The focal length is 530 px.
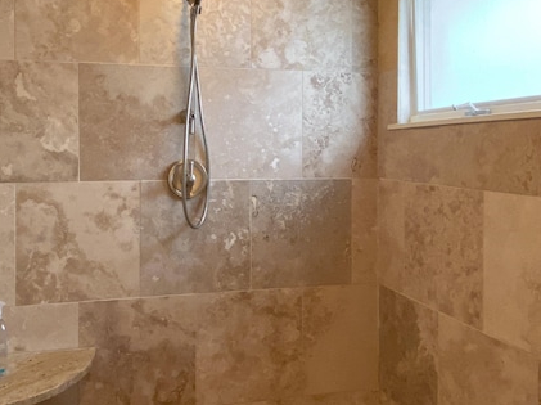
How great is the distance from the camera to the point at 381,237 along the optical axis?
92.0 inches

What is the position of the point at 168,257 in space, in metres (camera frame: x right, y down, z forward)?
(-0.41, 0.22, 2.14)

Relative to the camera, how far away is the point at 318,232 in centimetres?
229

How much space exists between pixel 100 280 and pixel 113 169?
437 millimetres

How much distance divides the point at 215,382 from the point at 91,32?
1.48m

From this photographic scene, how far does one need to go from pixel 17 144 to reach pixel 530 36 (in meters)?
1.81

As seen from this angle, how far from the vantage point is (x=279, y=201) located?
7.32 feet

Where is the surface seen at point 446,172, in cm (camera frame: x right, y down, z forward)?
(62, -11, 188)

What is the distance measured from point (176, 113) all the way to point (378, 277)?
1.12m

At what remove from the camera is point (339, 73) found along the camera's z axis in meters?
2.25

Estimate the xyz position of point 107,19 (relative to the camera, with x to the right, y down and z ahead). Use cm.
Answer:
(-63, -70, 198)

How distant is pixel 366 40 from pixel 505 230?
1.06 metres

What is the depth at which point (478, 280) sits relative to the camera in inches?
69.3

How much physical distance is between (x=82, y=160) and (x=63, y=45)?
1.44 feet

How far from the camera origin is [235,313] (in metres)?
2.23

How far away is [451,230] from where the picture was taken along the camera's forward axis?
188 cm

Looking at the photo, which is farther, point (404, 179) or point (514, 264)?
point (404, 179)

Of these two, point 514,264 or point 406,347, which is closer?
point 514,264

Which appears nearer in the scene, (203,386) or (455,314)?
(455,314)

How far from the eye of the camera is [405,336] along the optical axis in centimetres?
218

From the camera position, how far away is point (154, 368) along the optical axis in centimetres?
215
